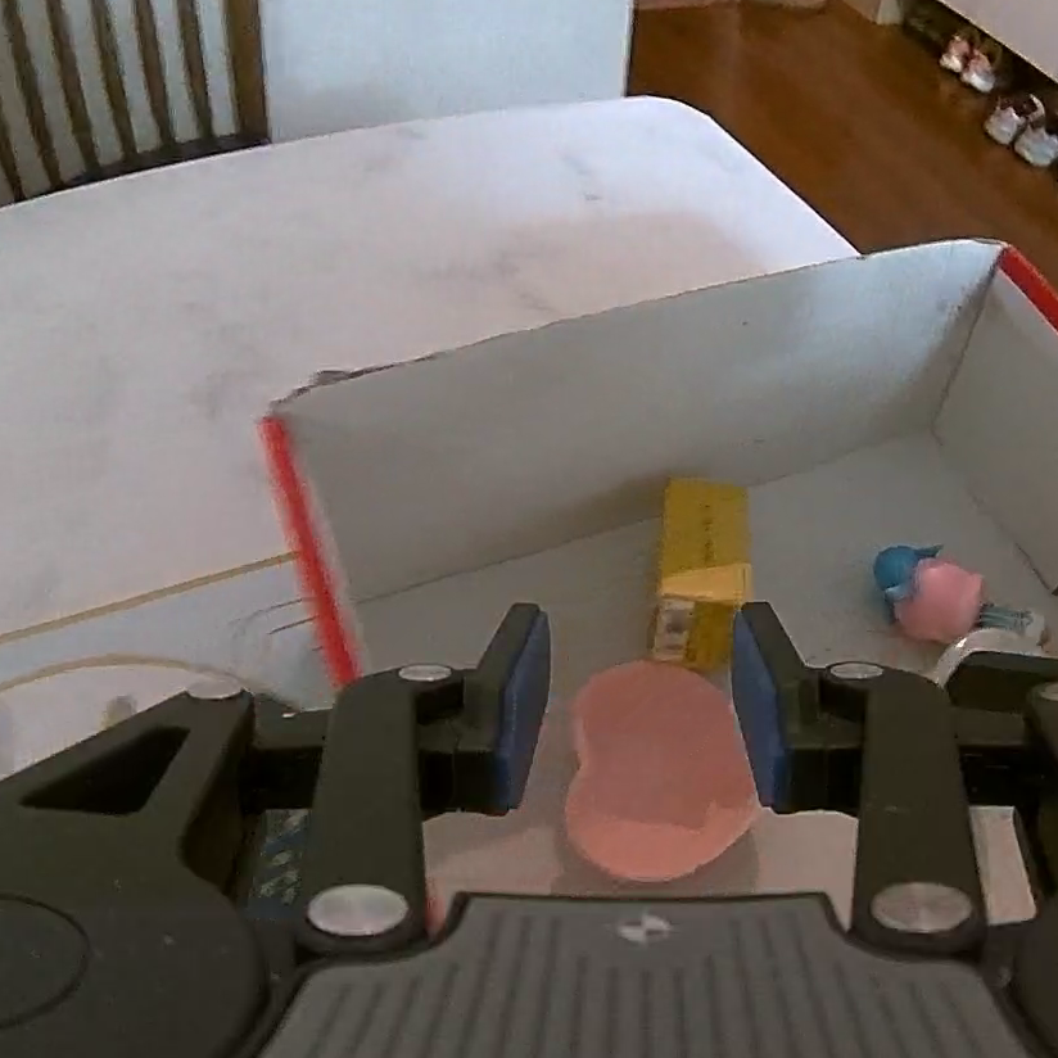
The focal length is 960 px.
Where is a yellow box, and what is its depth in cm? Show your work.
Position in the image: (704, 552)
Edge pixels: (660, 571), (752, 580)
Apparent size = √((752 − 660)² + (580 − 571)²) = 92 px
True size ≈ 3.1 cm
Distance = focal length × true size ÷ apparent size = 960 × 3.1 ÷ 92 = 32.3 cm
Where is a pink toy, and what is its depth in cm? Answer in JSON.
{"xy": [661, 796], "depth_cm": 29.2}
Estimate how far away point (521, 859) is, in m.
0.283
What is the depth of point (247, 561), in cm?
35.4
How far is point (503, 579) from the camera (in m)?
0.358
